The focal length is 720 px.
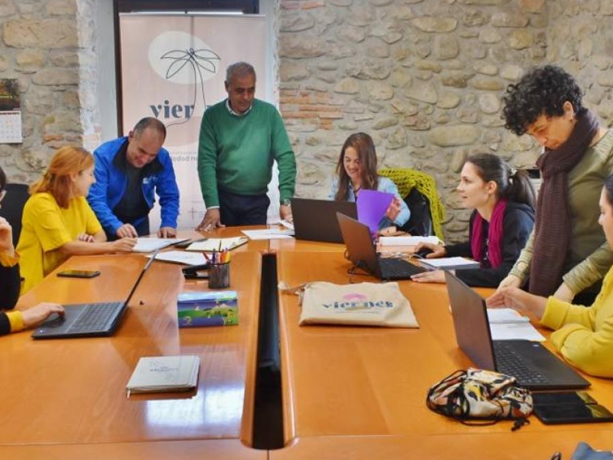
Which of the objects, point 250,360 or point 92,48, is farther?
point 92,48

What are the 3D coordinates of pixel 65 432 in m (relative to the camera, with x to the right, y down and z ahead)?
(-0.46, 0.39, 1.38)

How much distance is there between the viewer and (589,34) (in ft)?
14.6

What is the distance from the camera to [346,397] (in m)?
1.54

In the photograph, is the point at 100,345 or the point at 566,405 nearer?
the point at 566,405

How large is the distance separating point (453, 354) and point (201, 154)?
8.74ft

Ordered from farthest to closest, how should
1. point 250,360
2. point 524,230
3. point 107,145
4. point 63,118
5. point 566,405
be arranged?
point 63,118 → point 107,145 → point 524,230 → point 250,360 → point 566,405

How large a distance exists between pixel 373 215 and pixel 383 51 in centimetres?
207

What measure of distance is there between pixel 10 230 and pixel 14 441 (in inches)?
45.2

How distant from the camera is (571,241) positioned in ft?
7.83

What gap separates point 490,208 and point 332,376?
1.52m

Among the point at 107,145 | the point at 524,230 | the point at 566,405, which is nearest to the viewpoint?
the point at 566,405

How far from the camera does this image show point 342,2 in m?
4.99

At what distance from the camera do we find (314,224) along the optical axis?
3508 millimetres

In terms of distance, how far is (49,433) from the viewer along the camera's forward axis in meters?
1.37

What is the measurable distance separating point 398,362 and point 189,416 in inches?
22.1

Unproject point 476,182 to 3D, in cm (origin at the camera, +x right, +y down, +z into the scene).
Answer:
(69, -19, 290)

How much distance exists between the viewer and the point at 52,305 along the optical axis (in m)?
2.12

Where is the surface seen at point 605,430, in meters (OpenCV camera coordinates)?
(0.58, 0.39, 1.38)

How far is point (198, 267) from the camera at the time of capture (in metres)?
2.76

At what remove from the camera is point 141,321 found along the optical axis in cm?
213

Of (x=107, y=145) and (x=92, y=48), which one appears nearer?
(x=107, y=145)

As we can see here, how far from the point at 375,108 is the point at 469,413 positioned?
389 cm
